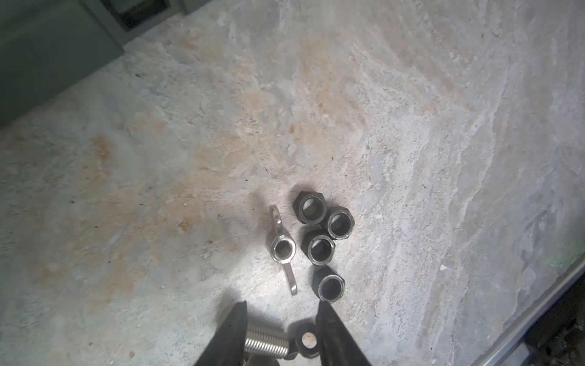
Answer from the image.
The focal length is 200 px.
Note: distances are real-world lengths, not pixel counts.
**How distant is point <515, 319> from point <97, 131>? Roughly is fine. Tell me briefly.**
Somewhere around 0.39 meters.

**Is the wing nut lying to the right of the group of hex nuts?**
No, the wing nut is to the left of the hex nuts.

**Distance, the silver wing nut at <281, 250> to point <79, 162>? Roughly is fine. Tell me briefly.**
Looks like 0.13 meters.

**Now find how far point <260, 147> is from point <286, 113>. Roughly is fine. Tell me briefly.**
Around 0.03 meters.

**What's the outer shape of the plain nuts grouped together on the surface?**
They're hexagonal on the outside with a round hole through the middle.

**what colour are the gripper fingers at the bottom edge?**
Black

